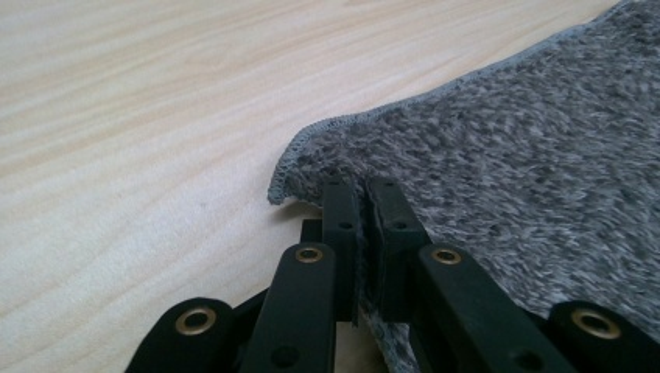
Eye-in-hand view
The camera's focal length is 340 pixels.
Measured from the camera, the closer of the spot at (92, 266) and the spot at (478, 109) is the spot at (92, 266).
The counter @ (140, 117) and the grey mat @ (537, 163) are 0.157 meters apart.
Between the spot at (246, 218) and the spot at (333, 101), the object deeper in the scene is the spot at (333, 101).
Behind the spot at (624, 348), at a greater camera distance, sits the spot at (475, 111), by 0.089 meters.
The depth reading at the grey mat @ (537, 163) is 0.129 meters.
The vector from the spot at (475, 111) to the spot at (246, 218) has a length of 0.103 meters.
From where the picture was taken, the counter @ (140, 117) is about 0.135 meters away.
